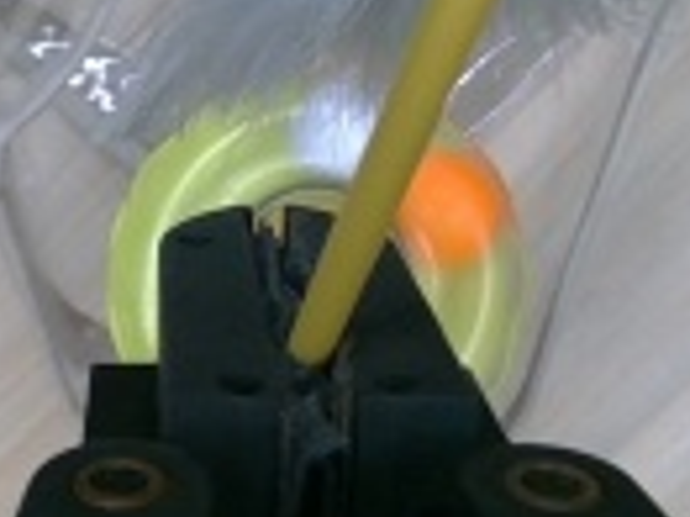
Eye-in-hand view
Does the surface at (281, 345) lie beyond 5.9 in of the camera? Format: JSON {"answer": false}
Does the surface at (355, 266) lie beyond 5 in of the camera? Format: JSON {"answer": false}
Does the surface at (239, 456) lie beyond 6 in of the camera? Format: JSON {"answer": false}
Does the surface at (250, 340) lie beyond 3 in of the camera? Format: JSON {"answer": true}
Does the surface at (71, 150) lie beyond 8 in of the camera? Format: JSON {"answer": true}
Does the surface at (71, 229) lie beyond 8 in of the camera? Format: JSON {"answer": true}
